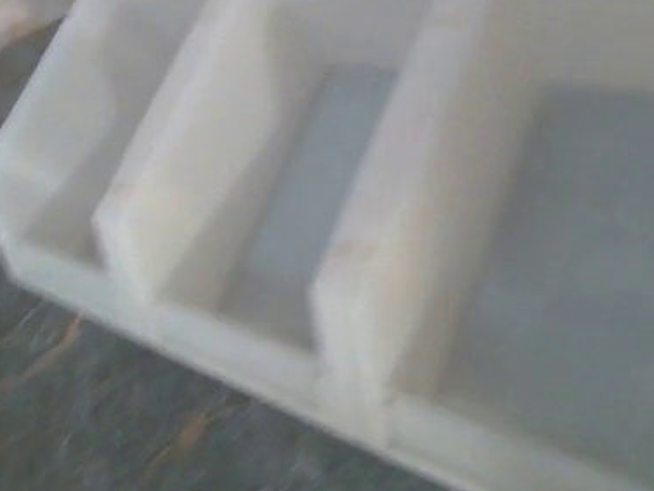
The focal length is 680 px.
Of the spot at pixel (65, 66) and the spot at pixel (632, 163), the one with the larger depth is the spot at pixel (65, 66).
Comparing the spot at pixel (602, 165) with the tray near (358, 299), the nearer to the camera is the tray near (358, 299).
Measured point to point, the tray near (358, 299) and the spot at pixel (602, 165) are 12.4 cm apart.
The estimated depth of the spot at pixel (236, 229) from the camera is 33.2 cm.
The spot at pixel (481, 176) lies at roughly 25.8 cm from the camera.
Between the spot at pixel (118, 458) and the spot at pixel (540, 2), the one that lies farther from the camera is the spot at pixel (118, 458).
